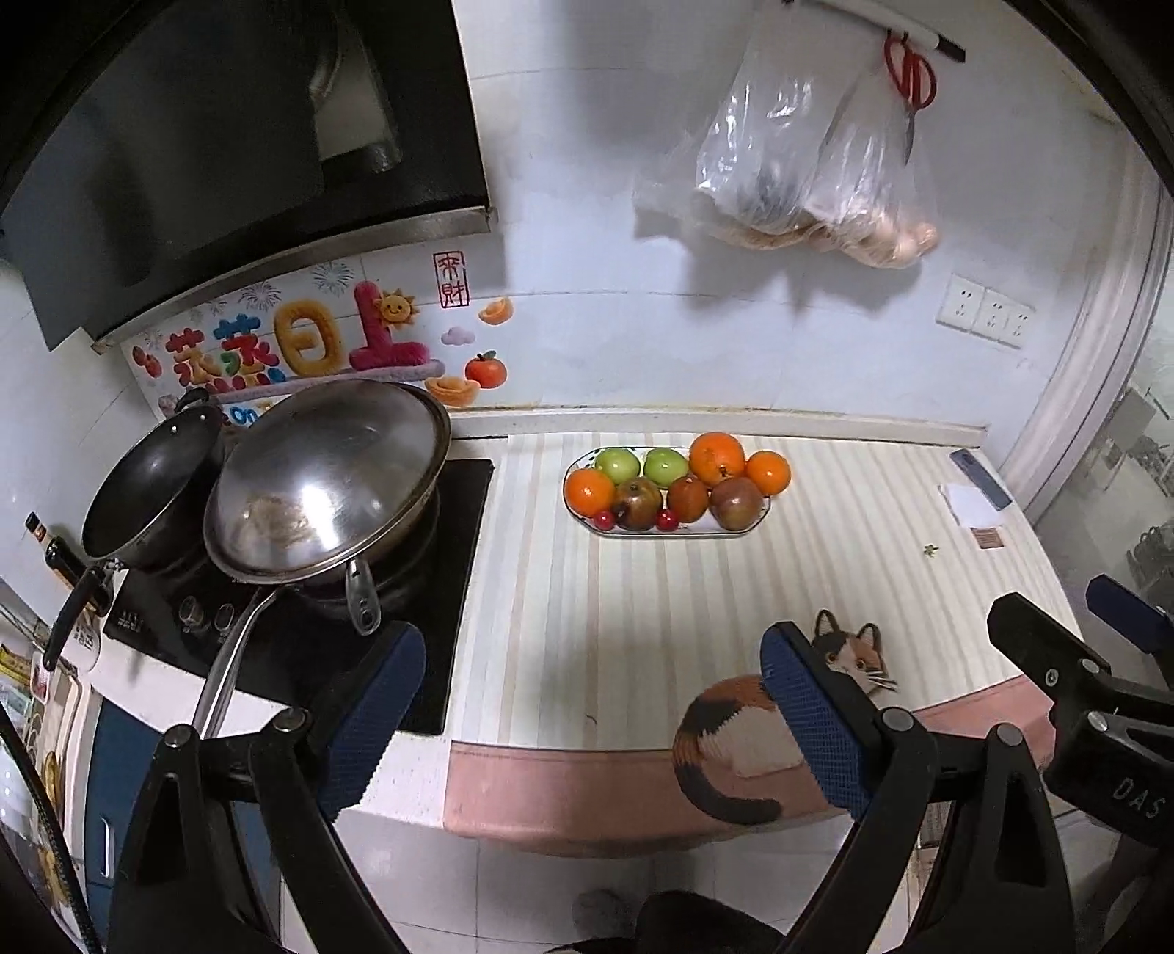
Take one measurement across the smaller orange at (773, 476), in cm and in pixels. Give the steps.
Actual size ~ 6.1 cm
Opposite edges: (753, 454), (785, 489)
Size in pixels = sqrt((785 - 753)**2 + (489 - 454)**2) = 47 px
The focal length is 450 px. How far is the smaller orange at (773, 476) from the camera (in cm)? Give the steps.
Depth = focal length * actual size / size in pixels = 450 * 6.1 / 47 = 58.4 cm
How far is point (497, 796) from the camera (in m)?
0.348
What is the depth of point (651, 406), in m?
0.674
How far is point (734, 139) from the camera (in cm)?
28.7
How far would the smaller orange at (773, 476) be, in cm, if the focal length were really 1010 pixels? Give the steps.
Depth = focal length * actual size / size in pixels = 1010 * 6.1 / 47 = 131.1 cm
